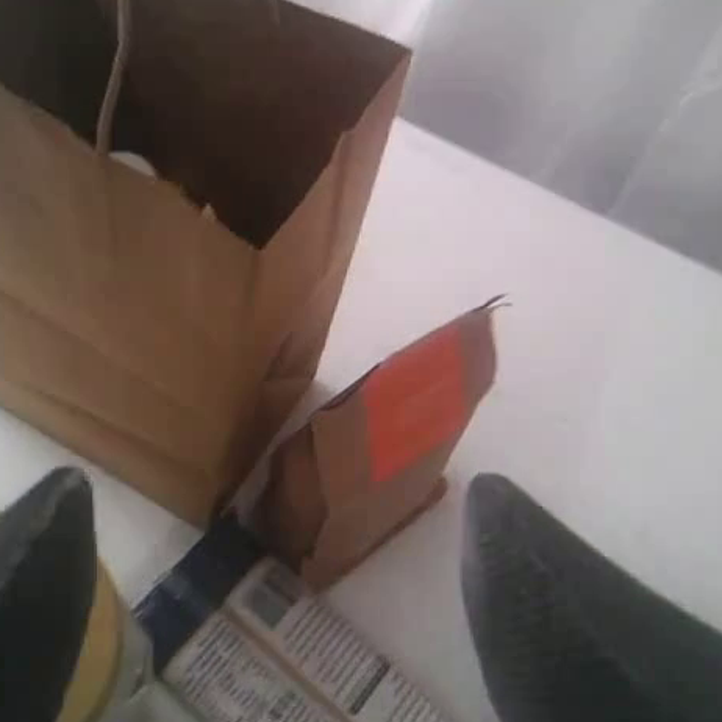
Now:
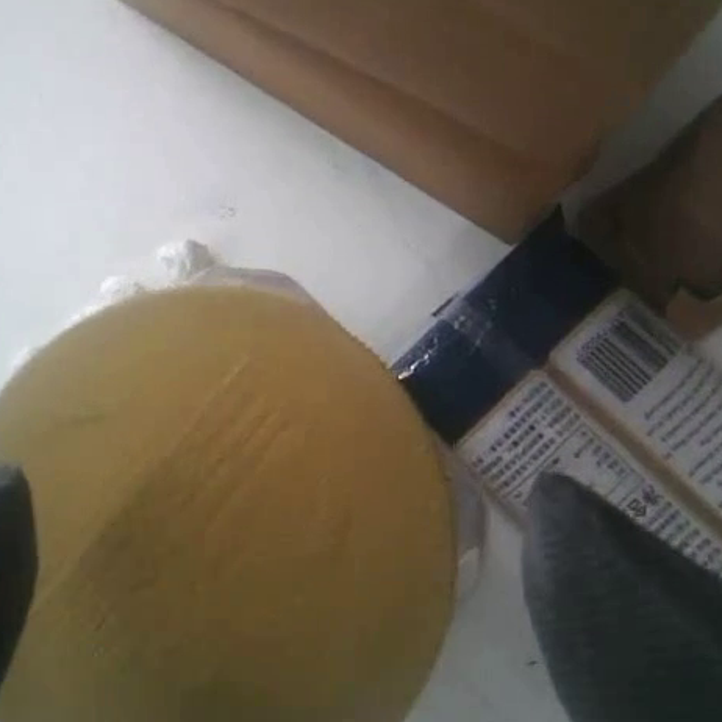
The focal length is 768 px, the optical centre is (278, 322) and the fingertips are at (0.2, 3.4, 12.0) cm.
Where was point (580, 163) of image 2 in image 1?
[237, 474]
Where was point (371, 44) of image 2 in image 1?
[102, 402]
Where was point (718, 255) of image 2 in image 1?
[305, 524]
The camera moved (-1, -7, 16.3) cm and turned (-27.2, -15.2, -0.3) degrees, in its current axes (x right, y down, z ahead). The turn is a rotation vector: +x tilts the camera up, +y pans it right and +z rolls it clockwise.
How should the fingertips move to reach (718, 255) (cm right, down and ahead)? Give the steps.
In image 1: (305, 524)
Lens distortion: small
With the camera's turn undone = (305, 524) rotated by (27.2, 15.2, 0.3) degrees = (518, 151)
Disparity in x = 518 - 718 = -200 px
Pixels from centre = 518 - 278 = 240 px
Depth = (focal length · move right - pixels from centre · move ahead) / disparity = (768 · (-1) - 240 · 16.3) / (-200) = (-768 - 3912) / (-200) = -4680 / (-200) = 23.4 cm
Right of the camera ≈ 13.2 cm
Down from the camera ≈ -2.0 cm
From the fingertips = (right, down, depth) - fingertips = (13.2, -2.0, 23.4) - (0.2, 3.4, 12.0) = (13.0, -5.4, 11.4) cm
Between the fingers? no
